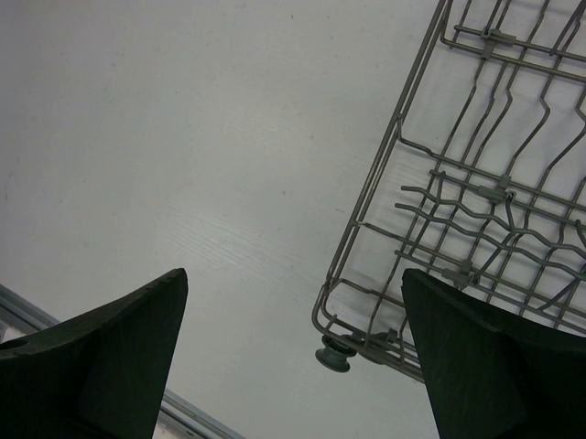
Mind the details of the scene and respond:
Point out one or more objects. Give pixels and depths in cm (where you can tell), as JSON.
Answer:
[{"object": "grey wire dish rack", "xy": [476, 183]}, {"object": "round grey knob", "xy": [334, 352], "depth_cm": 27.4}]

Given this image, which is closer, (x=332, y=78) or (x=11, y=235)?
(x=332, y=78)

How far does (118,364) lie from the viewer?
9.1 cm

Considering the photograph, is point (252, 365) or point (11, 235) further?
point (11, 235)

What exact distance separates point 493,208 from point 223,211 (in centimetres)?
26.6

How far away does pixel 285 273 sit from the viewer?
1.236 ft

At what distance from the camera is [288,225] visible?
375 mm

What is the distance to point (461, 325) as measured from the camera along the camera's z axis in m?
0.095

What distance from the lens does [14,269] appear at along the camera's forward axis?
0.483 m

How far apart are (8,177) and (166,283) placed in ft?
1.660

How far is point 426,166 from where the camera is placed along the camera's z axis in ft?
1.108

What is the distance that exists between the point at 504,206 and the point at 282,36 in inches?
10.87

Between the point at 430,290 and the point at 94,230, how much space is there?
0.442 m

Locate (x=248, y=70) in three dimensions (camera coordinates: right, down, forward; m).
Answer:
(-0.053, -0.163, 0.387)

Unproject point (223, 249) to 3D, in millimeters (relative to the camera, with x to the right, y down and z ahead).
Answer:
(-81, 30, 396)

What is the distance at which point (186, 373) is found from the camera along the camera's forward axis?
410 mm

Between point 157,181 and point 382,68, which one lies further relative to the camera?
point 157,181

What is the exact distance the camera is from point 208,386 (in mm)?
402
